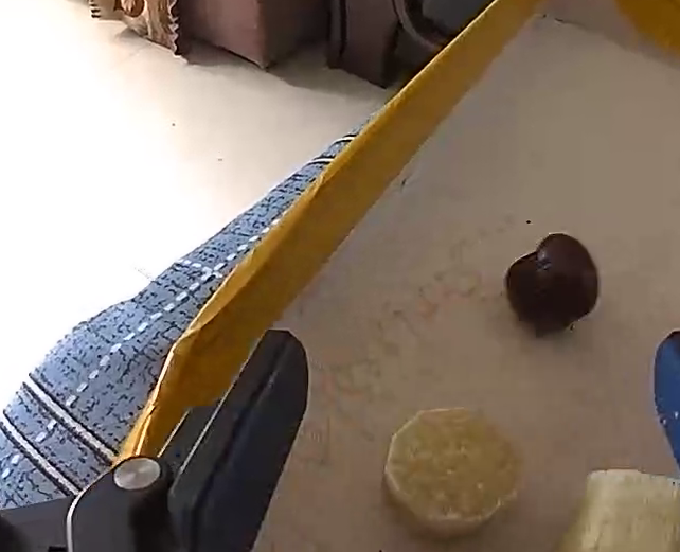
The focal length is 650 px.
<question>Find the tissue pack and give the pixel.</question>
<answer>The camera can't see the tissue pack from here.</answer>
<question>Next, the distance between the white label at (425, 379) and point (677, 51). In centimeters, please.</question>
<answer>I can't see the white label here.</answer>
